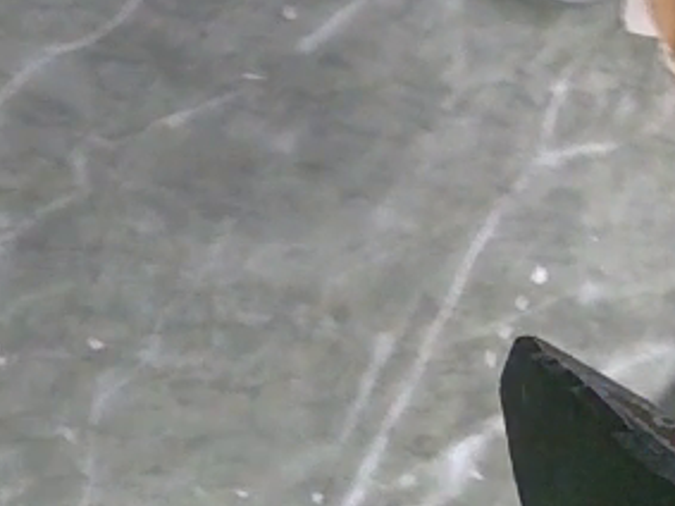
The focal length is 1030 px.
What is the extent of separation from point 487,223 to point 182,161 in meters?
0.097

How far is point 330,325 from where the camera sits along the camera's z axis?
11.64 inches

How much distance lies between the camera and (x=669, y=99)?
34.0 cm

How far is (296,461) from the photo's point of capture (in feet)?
0.963

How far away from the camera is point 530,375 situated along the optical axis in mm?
139

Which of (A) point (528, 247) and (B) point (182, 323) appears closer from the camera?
(B) point (182, 323)

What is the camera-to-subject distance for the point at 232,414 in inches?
11.21

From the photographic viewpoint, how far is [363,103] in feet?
0.972

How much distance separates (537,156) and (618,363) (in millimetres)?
73

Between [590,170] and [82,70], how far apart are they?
16.1 cm

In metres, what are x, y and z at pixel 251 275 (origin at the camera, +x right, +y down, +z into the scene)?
(-0.024, 0.006, 0.285)

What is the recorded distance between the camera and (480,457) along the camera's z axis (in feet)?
1.044

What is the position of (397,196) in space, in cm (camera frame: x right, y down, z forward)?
(1.7, -1.6, 30.2)

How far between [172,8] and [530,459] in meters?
0.178

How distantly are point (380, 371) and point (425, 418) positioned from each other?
2.1 cm

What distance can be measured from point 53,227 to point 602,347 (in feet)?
0.578

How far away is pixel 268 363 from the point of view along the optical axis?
28.8 cm

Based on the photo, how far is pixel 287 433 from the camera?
0.292 metres

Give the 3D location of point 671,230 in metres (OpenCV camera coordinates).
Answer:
(0.107, -0.007, 0.343)

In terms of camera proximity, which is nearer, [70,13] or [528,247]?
[70,13]
